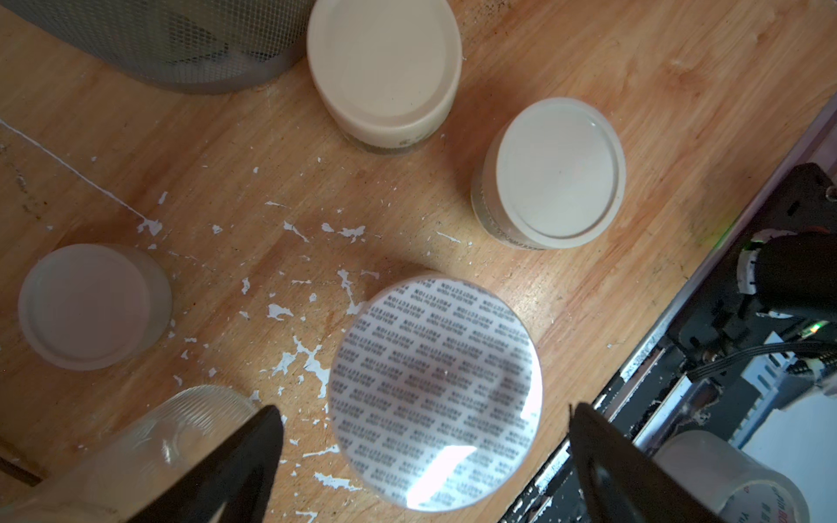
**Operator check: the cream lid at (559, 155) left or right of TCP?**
Pretty sure it's right.

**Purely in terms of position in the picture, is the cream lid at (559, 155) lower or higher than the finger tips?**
In the picture, the cream lid at (559, 155) appears higher than the finger tips.

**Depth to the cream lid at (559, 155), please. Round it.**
It's about 0.16m away.

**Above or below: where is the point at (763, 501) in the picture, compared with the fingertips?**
In the picture, the point at (763, 501) is below the fingertips.

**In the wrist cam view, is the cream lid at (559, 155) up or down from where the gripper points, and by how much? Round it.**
0.06m up relative to the gripper axis.

